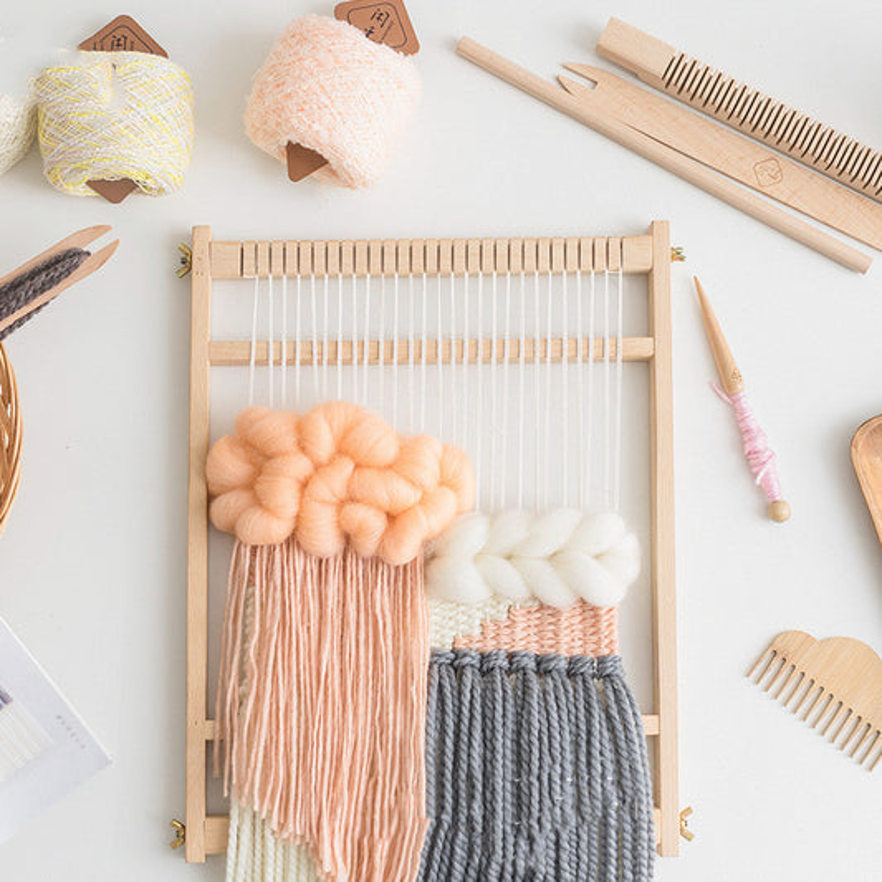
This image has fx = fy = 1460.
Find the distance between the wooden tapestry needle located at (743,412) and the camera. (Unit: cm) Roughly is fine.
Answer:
91 cm or so.
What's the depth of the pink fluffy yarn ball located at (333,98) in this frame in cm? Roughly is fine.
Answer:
I'd estimate 86 cm.
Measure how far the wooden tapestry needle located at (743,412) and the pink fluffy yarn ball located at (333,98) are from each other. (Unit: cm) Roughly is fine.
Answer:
I get 32 cm.
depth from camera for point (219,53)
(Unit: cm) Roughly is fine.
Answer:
Depth: 94 cm.
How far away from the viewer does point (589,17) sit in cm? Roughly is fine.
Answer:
The camera is 94 cm from point (589,17).
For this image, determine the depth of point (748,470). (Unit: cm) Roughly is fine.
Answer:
Its depth is about 91 cm.
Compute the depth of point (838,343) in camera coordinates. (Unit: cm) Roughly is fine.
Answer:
Approximately 92 cm.
